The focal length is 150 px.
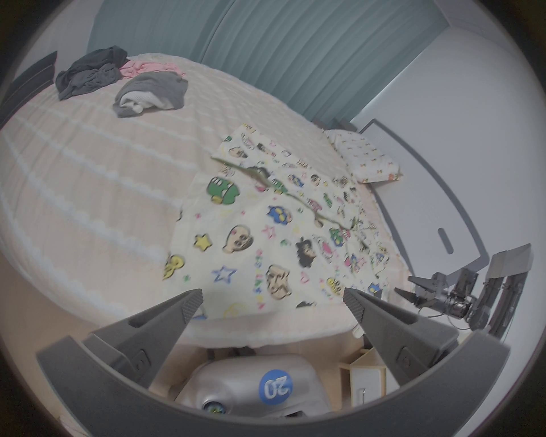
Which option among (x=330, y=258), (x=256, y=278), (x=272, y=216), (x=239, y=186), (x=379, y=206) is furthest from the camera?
(x=379, y=206)

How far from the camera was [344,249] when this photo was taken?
0.34 m

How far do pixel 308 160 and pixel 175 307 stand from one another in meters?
0.58

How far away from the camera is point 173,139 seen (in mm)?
235

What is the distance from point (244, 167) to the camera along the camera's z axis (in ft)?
0.91

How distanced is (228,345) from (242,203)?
201 mm

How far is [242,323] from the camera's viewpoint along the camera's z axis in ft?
0.51

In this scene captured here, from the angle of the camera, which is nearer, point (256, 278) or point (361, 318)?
point (361, 318)

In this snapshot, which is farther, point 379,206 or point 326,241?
point 379,206

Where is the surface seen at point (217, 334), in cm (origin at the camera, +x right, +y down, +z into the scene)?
(-6.3, 13.5, 13.8)

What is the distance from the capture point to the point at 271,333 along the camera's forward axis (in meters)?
0.17

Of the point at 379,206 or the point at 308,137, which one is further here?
the point at 379,206

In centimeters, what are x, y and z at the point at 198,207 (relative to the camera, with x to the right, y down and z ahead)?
(-9.7, -1.4, 18.2)

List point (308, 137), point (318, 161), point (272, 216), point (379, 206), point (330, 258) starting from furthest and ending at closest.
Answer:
point (379, 206), point (308, 137), point (318, 161), point (330, 258), point (272, 216)

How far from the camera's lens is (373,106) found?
44.65 inches

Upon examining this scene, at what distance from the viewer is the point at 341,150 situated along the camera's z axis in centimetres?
97.6

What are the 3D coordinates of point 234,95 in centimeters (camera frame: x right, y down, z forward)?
(-18.1, -58.8, 56.6)

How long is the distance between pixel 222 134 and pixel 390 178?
1061 millimetres

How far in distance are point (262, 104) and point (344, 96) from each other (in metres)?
1.21

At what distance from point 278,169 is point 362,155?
88.4 cm

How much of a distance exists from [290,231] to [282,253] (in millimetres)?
54

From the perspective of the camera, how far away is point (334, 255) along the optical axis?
1.003ft

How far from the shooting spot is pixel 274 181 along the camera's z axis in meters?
0.32
